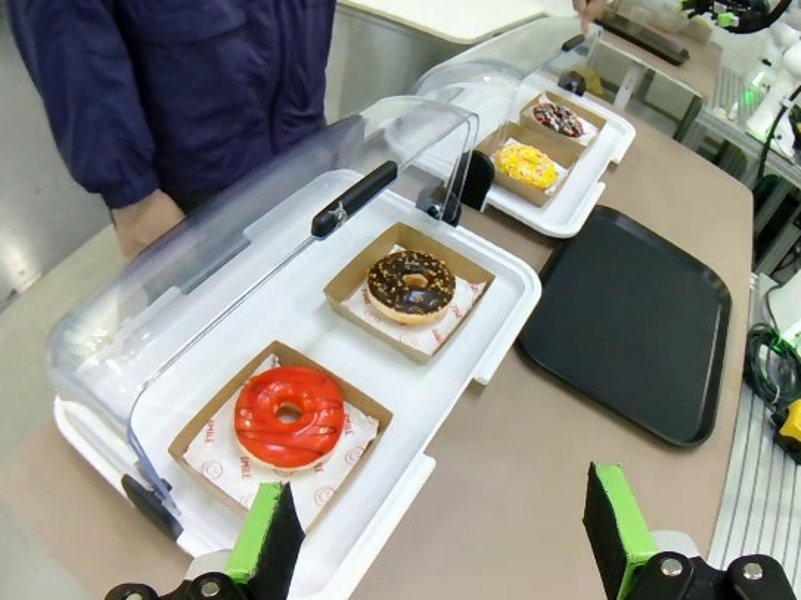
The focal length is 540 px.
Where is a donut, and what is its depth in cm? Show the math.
Position in the image: (298, 442)
Opposite edges: (235, 417), (344, 417)
Size in pixels = 344 - 235 = 109 px
Actual size ~ 9.2 cm
Depth = focal length * actual size / size in pixels = 540 * 9.2 / 109 = 45.6 cm
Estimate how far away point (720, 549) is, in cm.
60.9
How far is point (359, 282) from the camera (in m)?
0.565
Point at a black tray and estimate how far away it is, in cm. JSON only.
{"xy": [629, 322], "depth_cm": 63.1}
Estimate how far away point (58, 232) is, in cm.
153.1
